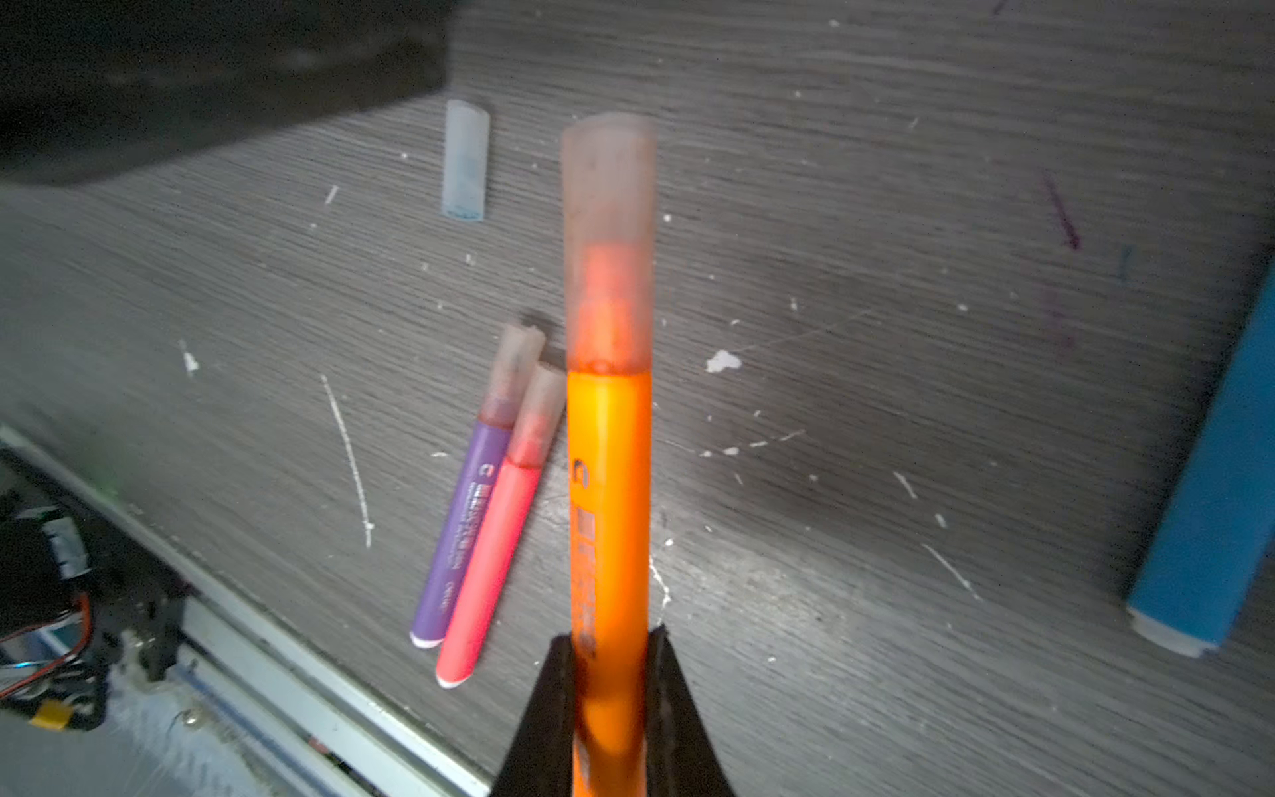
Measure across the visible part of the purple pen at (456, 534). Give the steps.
Physical size ≈ 13.1 cm
Edge pixels: (418, 647), (527, 328)
Size in pixels = √((527 − 418)² + (647 − 328)²) = 337 px
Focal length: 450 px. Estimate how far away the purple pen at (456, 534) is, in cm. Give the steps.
Depth = focal length × physical size / size in pixels = 450 × 13.1 / 337 = 17.5 cm
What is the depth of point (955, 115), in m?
0.124
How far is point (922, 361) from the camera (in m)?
0.131
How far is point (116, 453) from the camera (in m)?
0.270
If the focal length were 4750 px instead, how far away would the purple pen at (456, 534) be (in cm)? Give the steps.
Depth = focal length × physical size / size in pixels = 4750 × 13.1 / 337 = 184.6 cm
